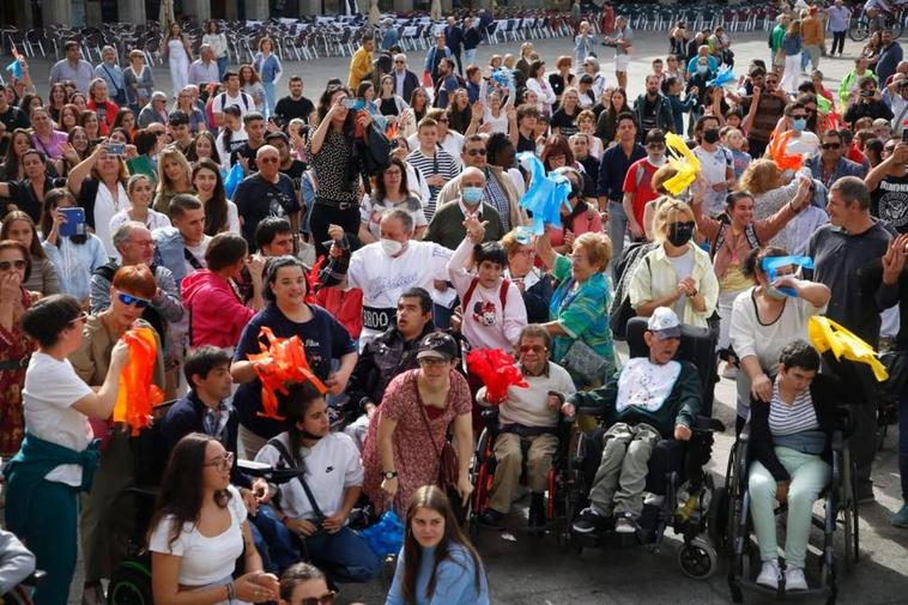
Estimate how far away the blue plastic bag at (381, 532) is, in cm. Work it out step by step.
Endpoints: (370, 548), (403, 524)
Real size ~ 20.8 cm
Apparent size = sqrt((403 - 370)**2 + (548 - 524)**2) = 41 px
Focal length ~ 1230 px
Distance from the camera = focal length * real size / apparent size = 1230 * 20.8 / 41 = 624.0 cm
